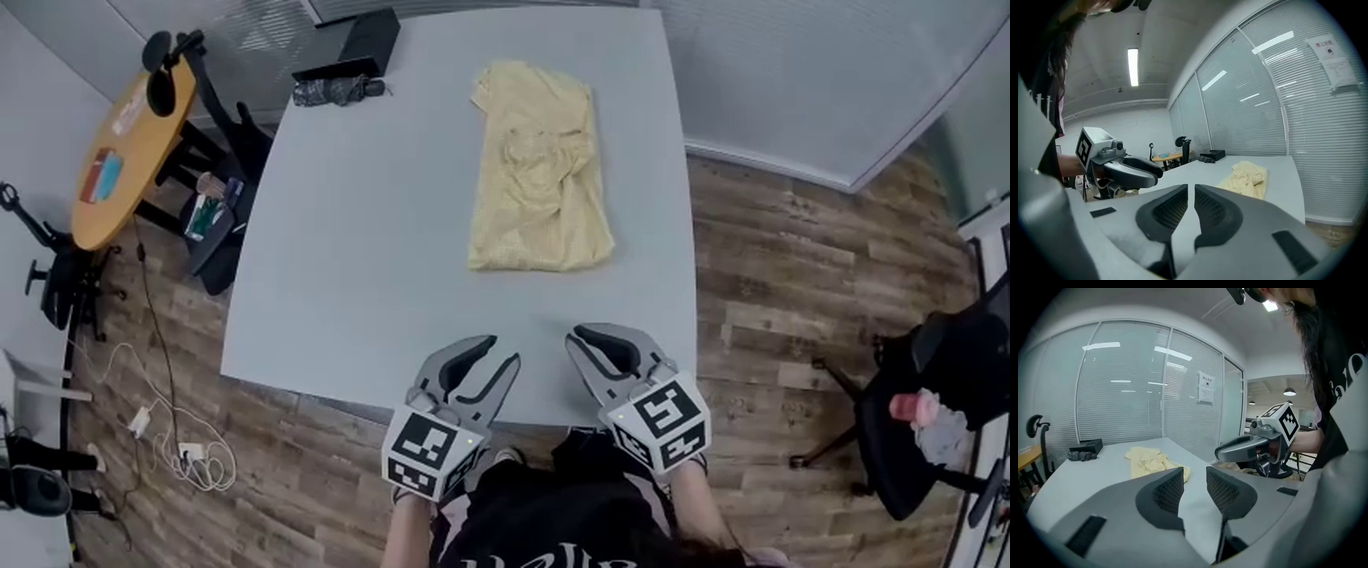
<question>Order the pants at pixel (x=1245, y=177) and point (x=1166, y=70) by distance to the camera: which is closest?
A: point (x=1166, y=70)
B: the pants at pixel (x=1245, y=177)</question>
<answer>B</answer>
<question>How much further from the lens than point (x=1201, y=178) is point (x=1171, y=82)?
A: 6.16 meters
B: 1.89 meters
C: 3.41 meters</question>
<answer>B</answer>
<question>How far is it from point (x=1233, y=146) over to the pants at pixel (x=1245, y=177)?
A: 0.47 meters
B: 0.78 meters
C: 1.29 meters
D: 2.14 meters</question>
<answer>B</answer>
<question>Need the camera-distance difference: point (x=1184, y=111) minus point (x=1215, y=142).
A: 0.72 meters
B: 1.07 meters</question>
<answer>A</answer>
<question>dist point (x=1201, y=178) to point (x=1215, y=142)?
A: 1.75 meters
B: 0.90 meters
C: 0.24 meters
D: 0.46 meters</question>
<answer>B</answer>
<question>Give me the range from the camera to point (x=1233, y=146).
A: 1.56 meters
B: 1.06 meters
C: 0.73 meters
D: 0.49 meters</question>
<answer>B</answer>
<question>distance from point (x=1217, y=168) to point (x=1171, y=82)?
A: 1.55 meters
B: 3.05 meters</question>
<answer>B</answer>
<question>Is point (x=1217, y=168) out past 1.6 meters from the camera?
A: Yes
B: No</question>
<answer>B</answer>
